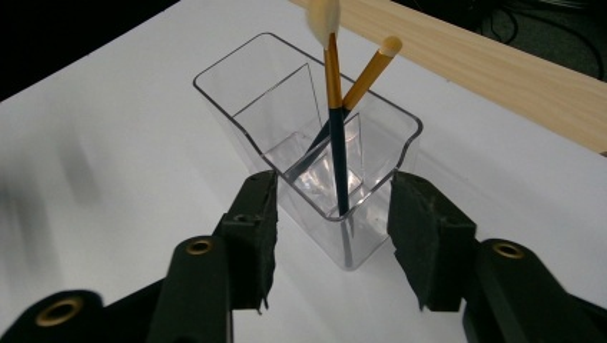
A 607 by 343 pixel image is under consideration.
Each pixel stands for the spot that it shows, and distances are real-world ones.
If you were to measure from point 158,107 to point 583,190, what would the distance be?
38.8 centimetres

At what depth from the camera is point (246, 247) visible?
72mm

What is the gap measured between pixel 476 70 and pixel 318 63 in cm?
22.0

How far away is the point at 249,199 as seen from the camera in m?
0.083

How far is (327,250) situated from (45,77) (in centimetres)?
52.5

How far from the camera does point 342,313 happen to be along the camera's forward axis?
0.195 metres

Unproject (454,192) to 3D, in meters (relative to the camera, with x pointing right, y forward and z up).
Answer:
(0.110, 0.226, -0.015)

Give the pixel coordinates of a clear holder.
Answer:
(246, 100)

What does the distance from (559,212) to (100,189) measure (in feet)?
1.236

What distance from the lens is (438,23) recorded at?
1.198ft

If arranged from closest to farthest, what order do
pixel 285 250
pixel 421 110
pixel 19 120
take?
pixel 285 250 → pixel 421 110 → pixel 19 120

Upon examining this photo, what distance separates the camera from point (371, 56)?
32.4 cm

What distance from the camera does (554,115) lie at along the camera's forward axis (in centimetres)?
27.1

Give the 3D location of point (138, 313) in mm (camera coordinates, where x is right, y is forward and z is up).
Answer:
(-33, 61, -28)

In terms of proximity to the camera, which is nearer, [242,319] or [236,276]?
[236,276]

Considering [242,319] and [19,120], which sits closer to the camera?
[242,319]

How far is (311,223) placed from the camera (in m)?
0.182

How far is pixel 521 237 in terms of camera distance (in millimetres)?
200
